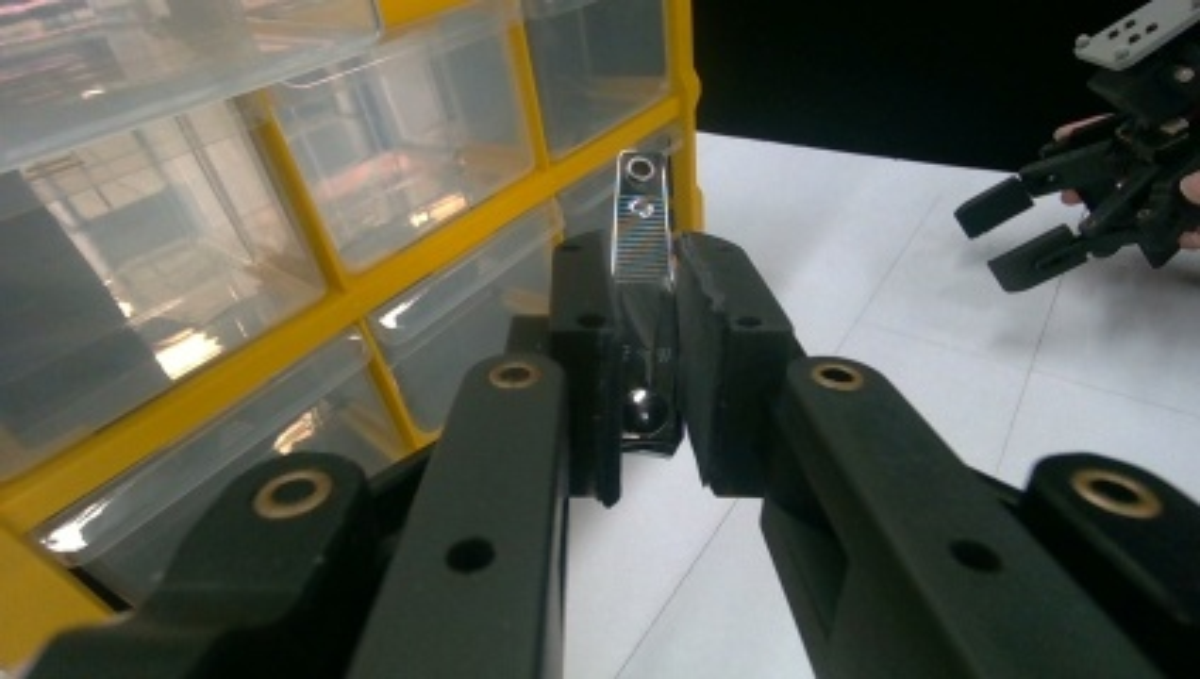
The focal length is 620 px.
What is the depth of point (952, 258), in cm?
42.0
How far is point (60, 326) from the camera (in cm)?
17.3
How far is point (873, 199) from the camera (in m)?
0.497
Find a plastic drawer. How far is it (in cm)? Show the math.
Pixel: (157, 261)
Edge pixels: (49, 158), (166, 388)
Size in pixels = √((166 - 49)² + (388 - 158)²) = 258 px
True size ≈ 7.5 cm
Distance from the camera = focal length · true size / size in pixels = 620 · 7.5 / 258 = 18.0 cm
